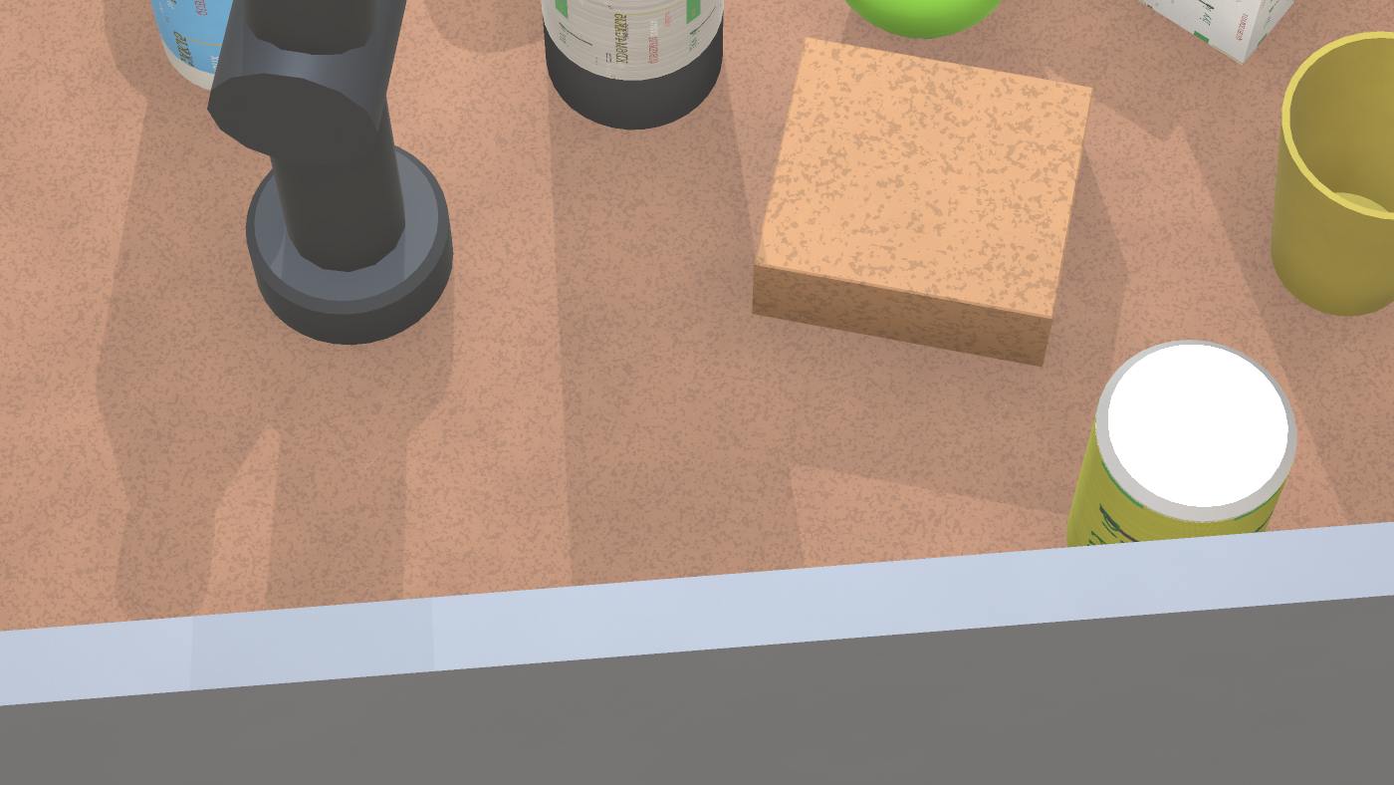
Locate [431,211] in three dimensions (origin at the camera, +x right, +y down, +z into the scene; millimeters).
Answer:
(-108, -73, 1292)

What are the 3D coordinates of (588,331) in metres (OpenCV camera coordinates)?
(-0.044, -0.025, 1.308)

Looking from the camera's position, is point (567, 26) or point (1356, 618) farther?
point (567, 26)

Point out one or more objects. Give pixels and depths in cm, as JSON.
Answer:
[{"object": "can", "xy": [1183, 448], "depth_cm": 116.3}]

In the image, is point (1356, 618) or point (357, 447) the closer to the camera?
point (1356, 618)

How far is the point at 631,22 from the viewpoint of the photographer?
127.4 cm

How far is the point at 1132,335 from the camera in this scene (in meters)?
1.307

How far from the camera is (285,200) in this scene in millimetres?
1249

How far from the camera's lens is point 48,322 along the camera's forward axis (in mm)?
1309

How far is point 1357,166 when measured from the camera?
1317 millimetres

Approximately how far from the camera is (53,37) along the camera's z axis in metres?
1.370

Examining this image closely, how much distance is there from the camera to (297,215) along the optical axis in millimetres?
1250

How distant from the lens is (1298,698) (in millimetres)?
870

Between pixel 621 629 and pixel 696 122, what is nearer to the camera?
pixel 621 629

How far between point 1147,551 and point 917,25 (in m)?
0.554

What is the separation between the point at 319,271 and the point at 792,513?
0.214 metres

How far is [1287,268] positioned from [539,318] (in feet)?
1.008

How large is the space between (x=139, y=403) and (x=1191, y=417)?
426 millimetres
